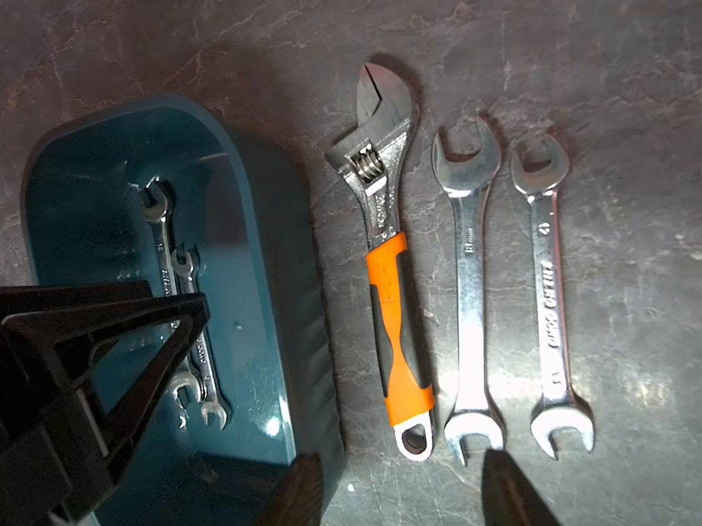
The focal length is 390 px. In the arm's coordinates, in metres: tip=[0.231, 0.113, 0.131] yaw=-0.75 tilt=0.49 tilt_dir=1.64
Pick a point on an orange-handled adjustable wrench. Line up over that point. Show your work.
Orange-handled adjustable wrench: pixel (390, 287)
Going straight down, the gripper lands at: (482, 328)
Gap right in the image: about -0.047 m
Gap up in the image: about 0.019 m
Image right, in the arm's axes = (cos(yaw), sin(yaw)) = (cos(-0.75), sin(-0.75)) = (0.732, -0.682)
Image up, in the arm's axes = (-sin(yaw), cos(yaw)) = (0.682, 0.732)
Move = gap right * image right + gap up * image up = -0.047 * (0.732, -0.682) + 0.019 * (0.682, 0.732) = (-0.021, 0.046) m
New position = tip + move = (0.231, 0.113) + (-0.021, 0.046) = (0.210, 0.159) m
Distance to move = sqrt((-0.021)^2 + 0.046^2) = 0.051 m
Lined up before moving (within 0.02 m)? 0.051 >= 0.02, so no
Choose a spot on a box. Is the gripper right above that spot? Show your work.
Box: pixel (268, 251)
Going straight down, the gripper lands at: (482, 328)
Gap right in the image: about -0.087 m
Gap up in the image: about 0.041 m
Image right, in the arm's axes = (cos(yaw), sin(yaw)) = (cos(-0.75), sin(-0.75)) = (0.732, -0.682)
Image up, in the arm's axes = (-sin(yaw), cos(yaw)) = (0.682, 0.732)
Move = gap right * image right + gap up * image up = -0.087 * (0.732, -0.682) + 0.041 * (0.682, 0.732) = (-0.036, 0.089) m
New position = tip + move = (0.231, 0.113) + (-0.036, 0.089) = (0.195, 0.202) m
Distance to move = sqrt((-0.036)^2 + 0.089^2) = 0.096 m
Lined up (within 0.02 m)? 0.096 >= 0.02, so no
